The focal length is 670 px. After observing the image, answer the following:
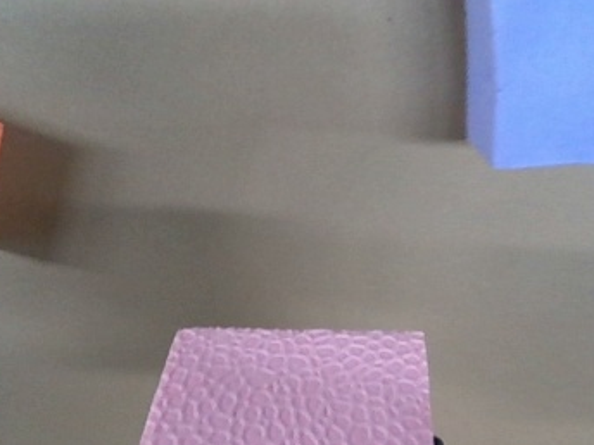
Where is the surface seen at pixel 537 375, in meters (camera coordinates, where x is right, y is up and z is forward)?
(0.110, -0.070, 0.299)

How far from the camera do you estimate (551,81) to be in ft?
0.663

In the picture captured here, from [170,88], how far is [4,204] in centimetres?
9.5

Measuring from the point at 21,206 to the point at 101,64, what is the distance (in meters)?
0.076

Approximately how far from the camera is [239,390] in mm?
142

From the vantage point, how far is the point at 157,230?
0.300 meters

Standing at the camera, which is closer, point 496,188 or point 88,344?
point 496,188

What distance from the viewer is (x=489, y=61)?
212 mm

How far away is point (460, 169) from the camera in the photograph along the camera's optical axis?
0.275m

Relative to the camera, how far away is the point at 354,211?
0.939 feet

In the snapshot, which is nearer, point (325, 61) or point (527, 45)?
point (527, 45)

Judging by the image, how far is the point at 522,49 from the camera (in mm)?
200

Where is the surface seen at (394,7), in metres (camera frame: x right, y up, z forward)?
(0.038, 0.084, 0.258)

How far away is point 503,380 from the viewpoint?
30.2 cm

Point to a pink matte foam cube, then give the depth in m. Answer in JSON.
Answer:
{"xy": [282, 440], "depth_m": 0.129}

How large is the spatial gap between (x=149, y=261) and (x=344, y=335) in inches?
6.60

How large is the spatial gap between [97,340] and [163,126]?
109 millimetres

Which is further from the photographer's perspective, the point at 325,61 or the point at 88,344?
the point at 88,344
